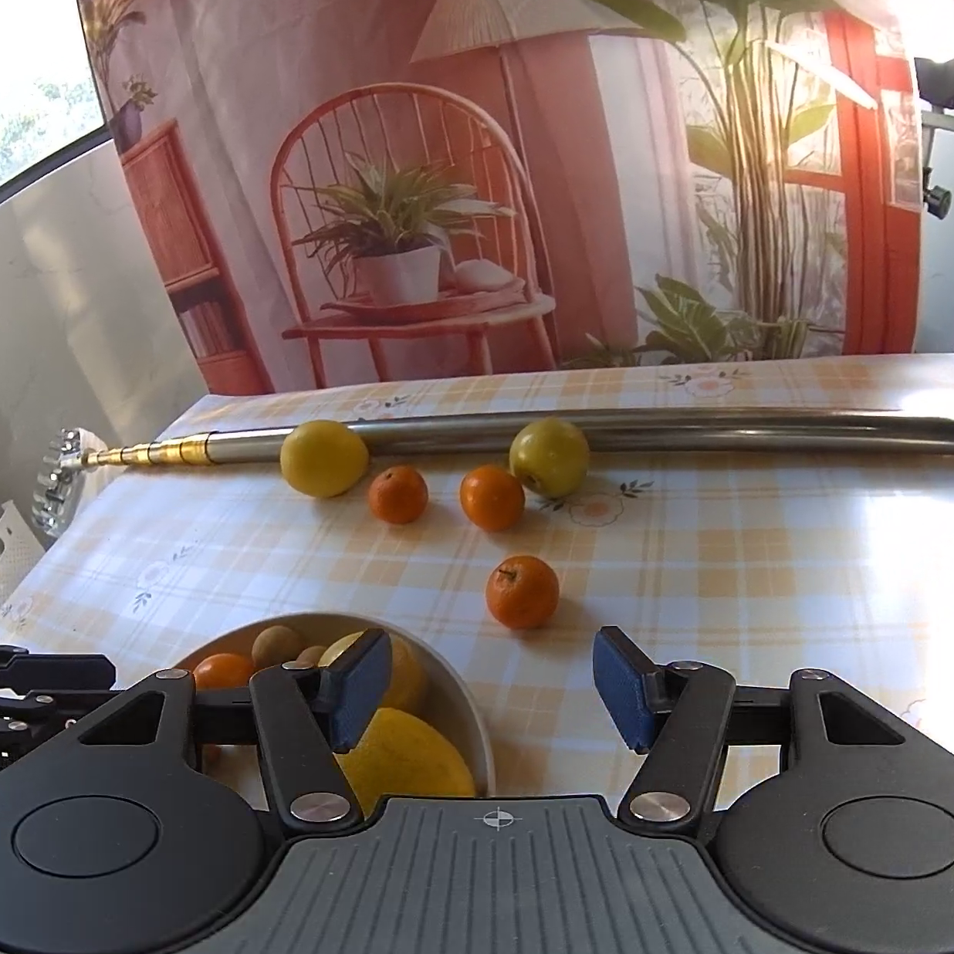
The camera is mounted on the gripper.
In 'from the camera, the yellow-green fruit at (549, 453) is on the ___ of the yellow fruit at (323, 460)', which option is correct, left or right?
right

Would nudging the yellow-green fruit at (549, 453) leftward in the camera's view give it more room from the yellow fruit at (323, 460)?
no

